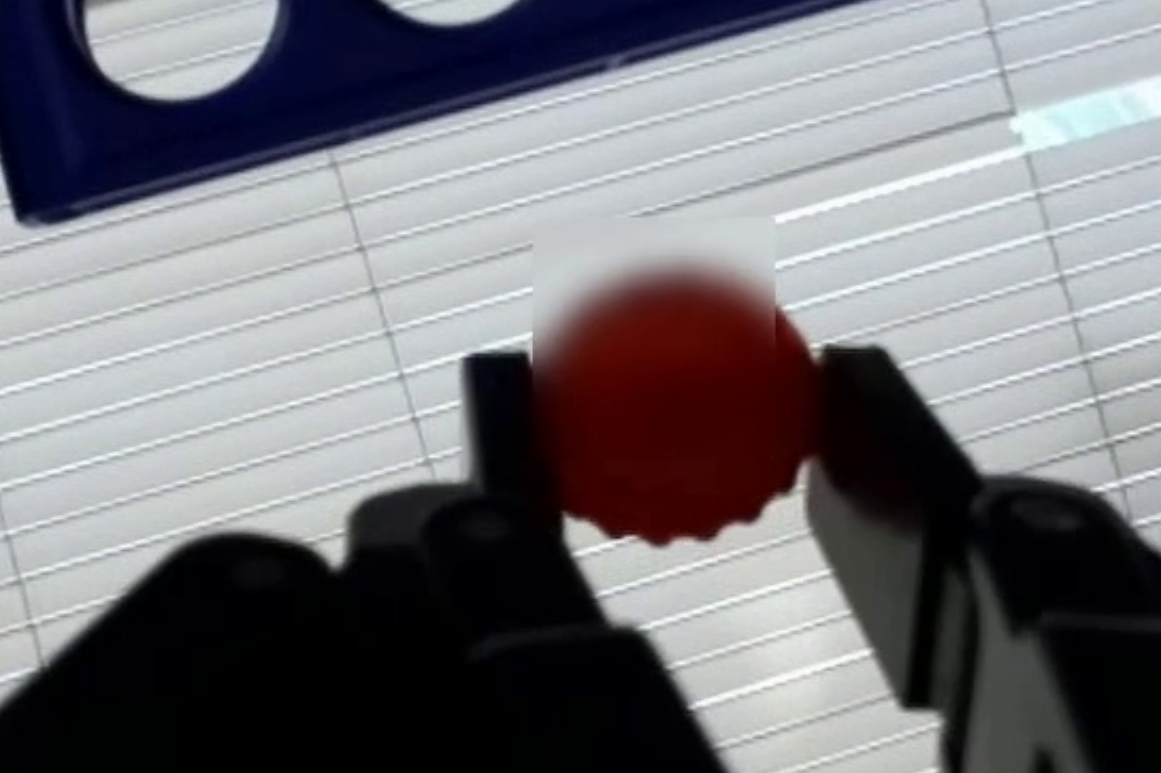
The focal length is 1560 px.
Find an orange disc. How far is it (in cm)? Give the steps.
Position in the image: (672, 439)
Endpoints: (535, 409), (817, 385)
Apparent span = sqrt((817 - 535)^2 + (409 - 385)^2) = 283 px
Physical span ≈ 2.9 cm
Distance from the camera = focal length * physical span / apparent span = 1560 * 2.9 / 283 = 16.0 cm
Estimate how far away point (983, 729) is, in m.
0.12
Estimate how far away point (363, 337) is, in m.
0.73
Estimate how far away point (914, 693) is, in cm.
14.0
